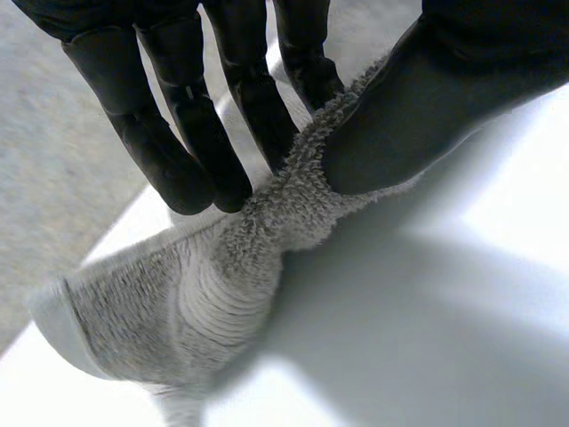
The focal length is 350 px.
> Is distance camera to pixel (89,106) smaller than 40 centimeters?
no
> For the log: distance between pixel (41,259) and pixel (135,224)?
Taking depth into account, pixel (41,259) and pixel (135,224) are 0.172 meters apart.
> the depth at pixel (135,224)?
From the lens, pixel (135,224) is about 0.493 meters away.
